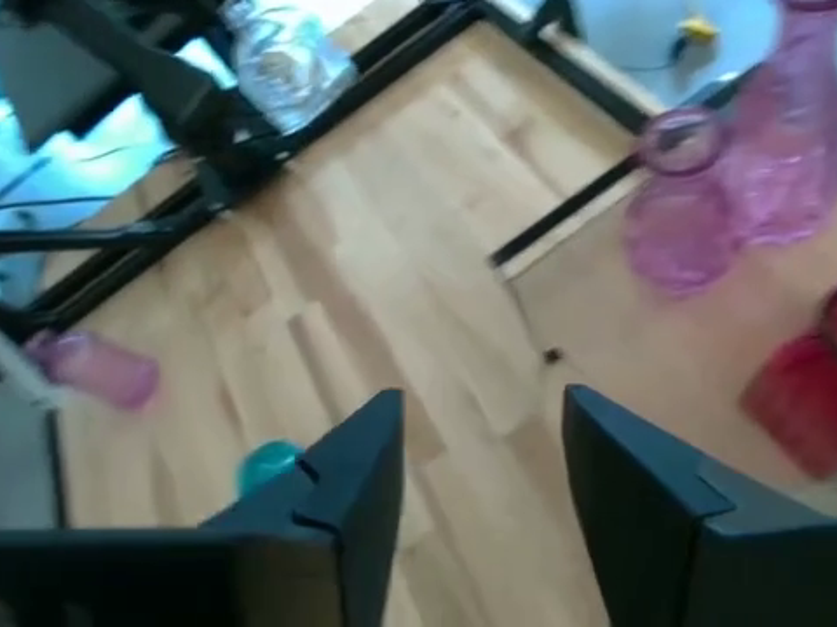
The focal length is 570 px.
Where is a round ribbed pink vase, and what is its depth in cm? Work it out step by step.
Pixel: (682, 242)
Edge pixels: (628, 208), (726, 197)
Size in the image = sqrt((726 - 628)**2 + (208 - 197)**2) = 99 px
Physical size ~ 4.7 cm
Distance from the camera = focal length * physical size / size in the image = 570 * 4.7 / 99 = 27.1 cm
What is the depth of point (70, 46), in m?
1.006
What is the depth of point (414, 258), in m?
0.598
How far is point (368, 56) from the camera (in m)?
0.755
